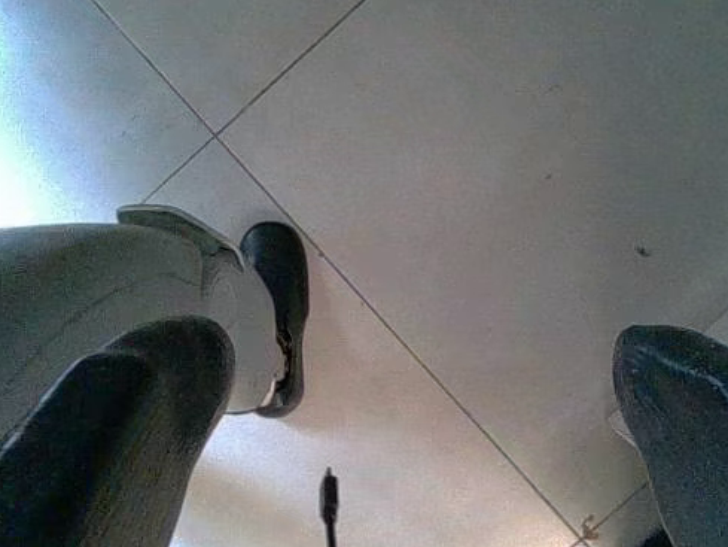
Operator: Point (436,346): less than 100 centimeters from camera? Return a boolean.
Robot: true
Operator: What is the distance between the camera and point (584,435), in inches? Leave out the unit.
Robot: 24.9
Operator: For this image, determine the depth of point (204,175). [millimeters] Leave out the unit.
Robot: 615
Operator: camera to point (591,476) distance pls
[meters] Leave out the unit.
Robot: 0.637
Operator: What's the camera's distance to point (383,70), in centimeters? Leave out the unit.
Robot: 60.4
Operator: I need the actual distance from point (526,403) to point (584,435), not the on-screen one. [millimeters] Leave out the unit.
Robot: 74
